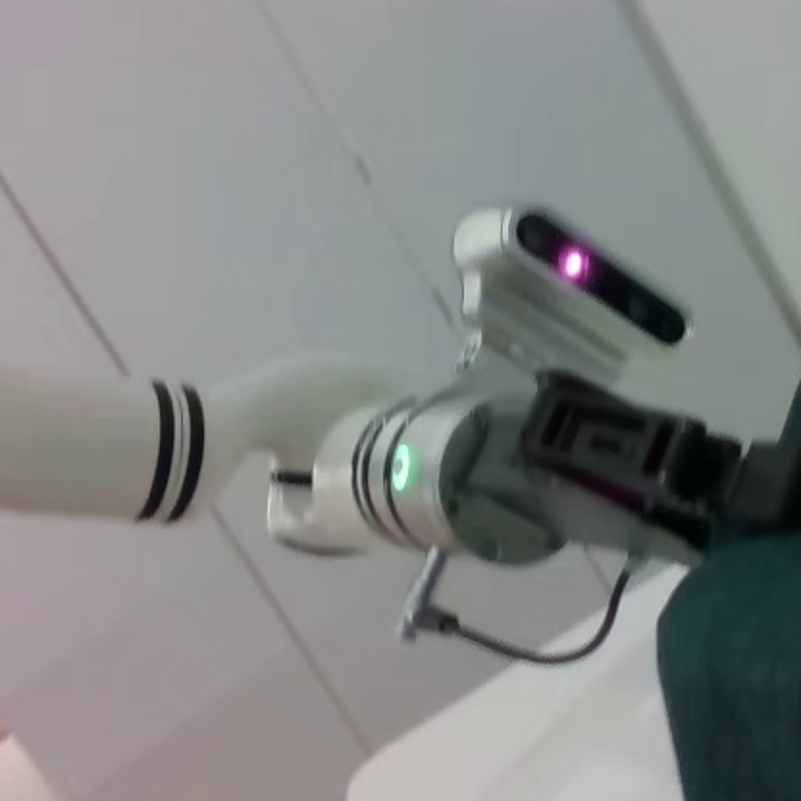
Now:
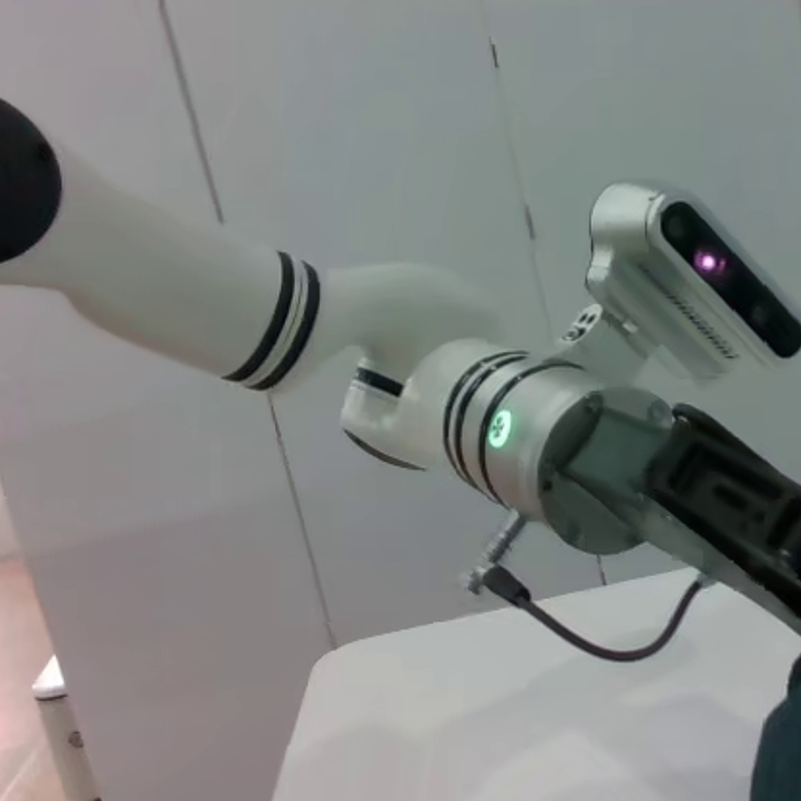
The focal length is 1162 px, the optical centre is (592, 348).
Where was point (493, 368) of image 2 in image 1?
[384, 422]
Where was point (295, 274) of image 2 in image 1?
[172, 399]
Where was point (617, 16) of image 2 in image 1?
[460, 91]
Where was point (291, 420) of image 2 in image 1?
[279, 577]
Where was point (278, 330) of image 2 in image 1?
[169, 455]
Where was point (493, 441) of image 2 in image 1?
[397, 486]
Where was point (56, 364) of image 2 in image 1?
[32, 602]
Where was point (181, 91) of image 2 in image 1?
[70, 298]
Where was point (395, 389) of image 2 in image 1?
[307, 479]
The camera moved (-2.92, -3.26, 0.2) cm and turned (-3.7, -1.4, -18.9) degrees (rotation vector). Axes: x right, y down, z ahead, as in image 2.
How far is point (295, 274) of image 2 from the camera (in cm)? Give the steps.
In image 1: (172, 399)
Lens distortion: small
Corrected for the turn = (172, 399) rotated by (3.7, 1.4, 18.9) degrees = (220, 192)
Parallax in y = 192 - 274 = -82 px
Pixels from centre = 192 - 348 = -156 px
Depth = (focal length * move down - pixels from centre * move ahead) / parallax = (1162 * (-3.26) - (-156) * 0.2) / (-82) = (-3788.12 - (-31.2)) / (-82) = -3756.92 / (-82) = 45.8 cm
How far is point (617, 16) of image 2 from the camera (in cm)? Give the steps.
In image 1: (460, 91)
Lens distortion: small
Corrected for the turn = (460, 91) rotated by (3.7, 1.4, 18.9) degrees = (590, -12)
Parallax in y = -12 - 16 = -28 px
Pixels from centre = -12 - 348 = -360 px
Depth = (focal length * move down - pixels from centre * move ahead) / parallax = (1162 * (-3.26) - (-360) * 0.2) / (-28) = (-3788.12 - (-72)) / (-28) = -3716.12 / (-28) = 132.7 cm
